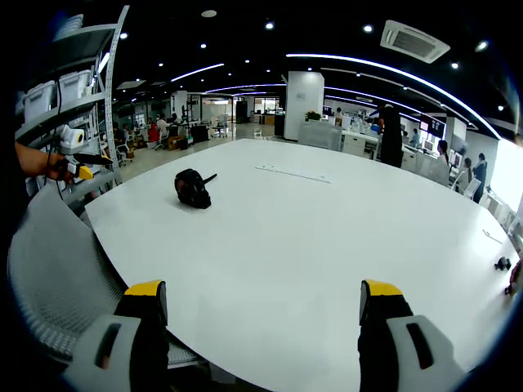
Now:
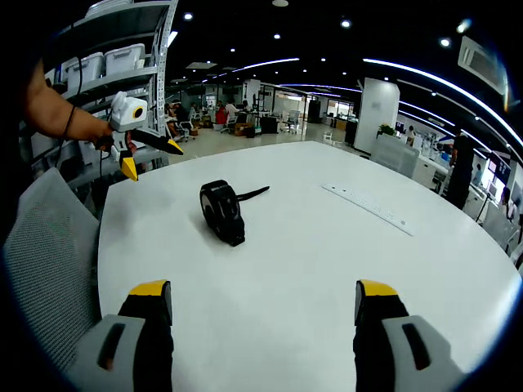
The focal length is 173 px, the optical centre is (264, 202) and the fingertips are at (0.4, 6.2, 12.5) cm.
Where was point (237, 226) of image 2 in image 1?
[205, 195]
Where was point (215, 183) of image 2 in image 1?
[185, 171]
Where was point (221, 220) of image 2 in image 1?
[193, 191]
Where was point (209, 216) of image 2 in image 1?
[185, 191]
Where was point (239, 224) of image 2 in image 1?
[206, 194]
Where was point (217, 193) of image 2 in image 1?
[189, 175]
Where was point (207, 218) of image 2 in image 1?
[182, 196]
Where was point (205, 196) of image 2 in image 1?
[180, 180]
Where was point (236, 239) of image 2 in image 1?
[205, 204]
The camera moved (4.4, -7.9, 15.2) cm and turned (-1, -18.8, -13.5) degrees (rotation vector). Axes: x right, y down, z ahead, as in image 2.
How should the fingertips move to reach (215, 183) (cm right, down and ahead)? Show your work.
In image 1: (185, 171)
Lens distortion: too large to triangulate
Depth ≈ 27.3 cm
Right of the camera ≈ -7.9 cm
Down from the camera ≈ -3.2 cm
Offset = (right, down, depth) − fingertips = (-7.9, -3.2, 27.3) − (0.4, 6.2, 12.5) = (-8.3, -9.4, 14.8) cm
If I closed now, would that point be between the fingertips? no
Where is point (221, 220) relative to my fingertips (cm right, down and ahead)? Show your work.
In image 1: (193, 191)
Lens distortion: small
Without the rotation = (193, 191) rotated by (1, 18.8, 13.5) degrees = (257, 180)
Disparity in y = 180 − 220 = -40 px
Pixels from centre = 180 − 202 = -22 px
Depth = (focal length × move down − pixels from centre × move ahead) ÷ disparity = (173 × (-7.9) − (-22) × 15.2) ÷ (-40) = (-1366.7 − (-334.4)) ÷ (-40) = -1032.3 ÷ (-40) = 25.8 cm
Right of the camera = (x − centre x) × depth ÷ focal length = (221 − 264) × 25.8 ÷ 173 = -6.4 cm
Down from the camera = (y − centre y) × depth ÷ focal length = (220 − 202) × 25.8 ÷ 173 = 2.7 cm
Offset = (right, down, depth) − fingertips = (-6.4, 2.7, 25.8) − (0.4, 6.2, 12.5) = (-6.8, -3.5, 13.3) cm
If I closed now, would that point be between the fingertips? no
